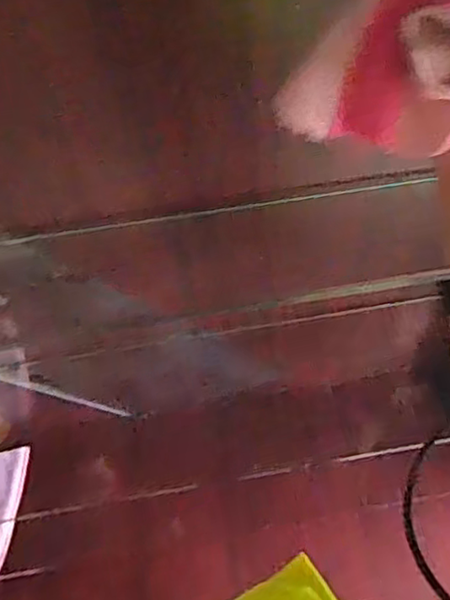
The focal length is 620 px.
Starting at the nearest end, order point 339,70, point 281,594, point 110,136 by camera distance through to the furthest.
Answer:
point 281,594 → point 339,70 → point 110,136

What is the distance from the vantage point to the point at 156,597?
4.068 feet

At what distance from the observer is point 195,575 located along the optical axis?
1252 mm

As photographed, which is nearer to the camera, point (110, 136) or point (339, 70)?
point (339, 70)

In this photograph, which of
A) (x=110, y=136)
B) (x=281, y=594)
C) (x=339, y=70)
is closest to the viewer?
(x=281, y=594)

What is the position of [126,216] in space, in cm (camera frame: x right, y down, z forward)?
(-15.7, -14.0, 101.0)

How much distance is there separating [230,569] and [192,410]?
0.28m

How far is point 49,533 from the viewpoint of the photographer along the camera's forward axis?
1301mm

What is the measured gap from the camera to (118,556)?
127.3 cm

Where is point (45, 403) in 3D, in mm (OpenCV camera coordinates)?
(-353, 191, 1336)

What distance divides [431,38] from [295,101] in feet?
0.32

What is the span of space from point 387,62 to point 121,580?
113.3cm

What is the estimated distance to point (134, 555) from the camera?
4.158ft

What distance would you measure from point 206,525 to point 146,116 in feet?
2.50

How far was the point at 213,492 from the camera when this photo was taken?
1278mm

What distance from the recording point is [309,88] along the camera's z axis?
1.299 feet

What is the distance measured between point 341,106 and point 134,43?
67.3 cm

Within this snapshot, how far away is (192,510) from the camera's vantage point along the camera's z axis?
50.19 inches

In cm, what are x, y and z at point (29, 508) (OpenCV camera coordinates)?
(-36.6, 37.9, 132.1)

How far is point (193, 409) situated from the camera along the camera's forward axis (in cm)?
125.6

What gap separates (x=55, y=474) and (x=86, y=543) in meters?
0.14

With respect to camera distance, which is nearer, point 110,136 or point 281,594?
point 281,594
